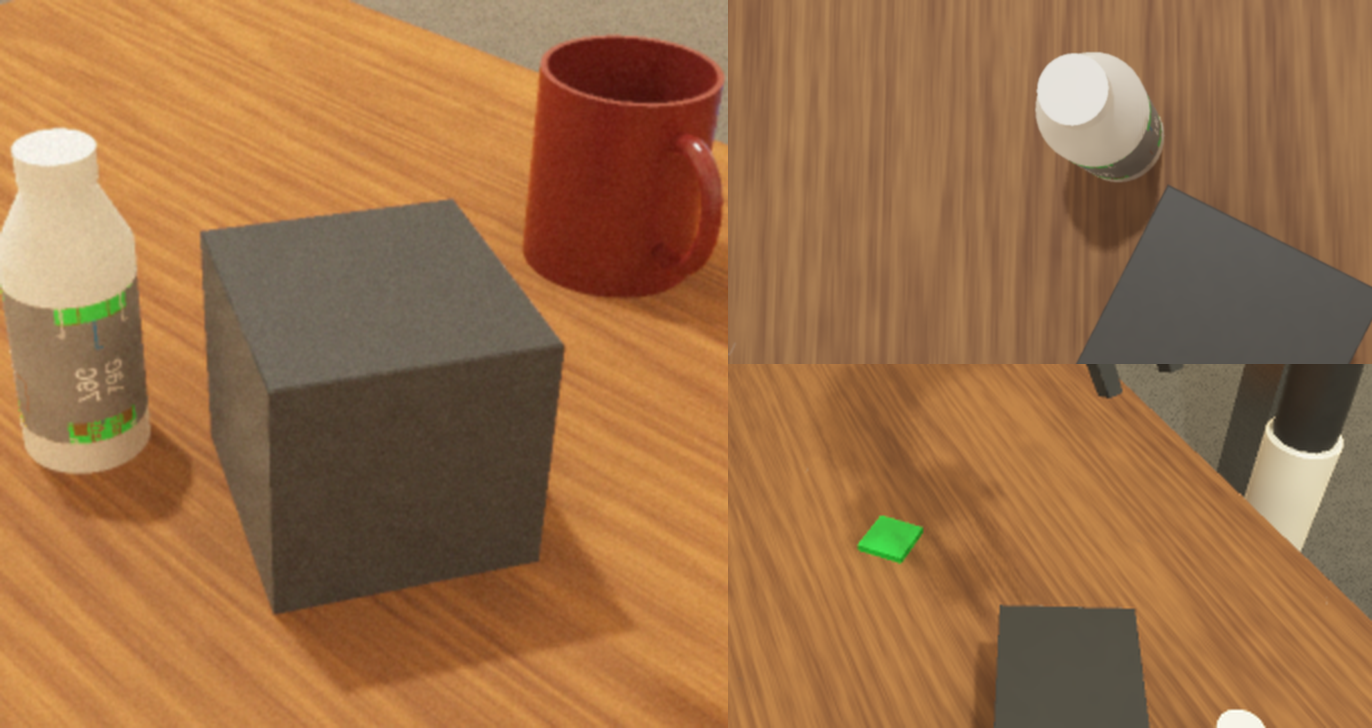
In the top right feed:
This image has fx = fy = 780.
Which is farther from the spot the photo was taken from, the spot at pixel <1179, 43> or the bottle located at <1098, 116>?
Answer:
It's the spot at pixel <1179, 43>.
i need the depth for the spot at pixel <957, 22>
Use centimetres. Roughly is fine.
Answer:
I'd say 48 centimetres.
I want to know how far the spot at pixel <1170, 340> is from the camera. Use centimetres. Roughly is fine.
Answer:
Roughly 34 centimetres.
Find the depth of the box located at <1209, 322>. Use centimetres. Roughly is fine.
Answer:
Approximately 34 centimetres.
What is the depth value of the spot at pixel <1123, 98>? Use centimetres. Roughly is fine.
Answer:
That's 34 centimetres.
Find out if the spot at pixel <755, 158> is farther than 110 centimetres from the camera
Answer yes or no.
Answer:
no
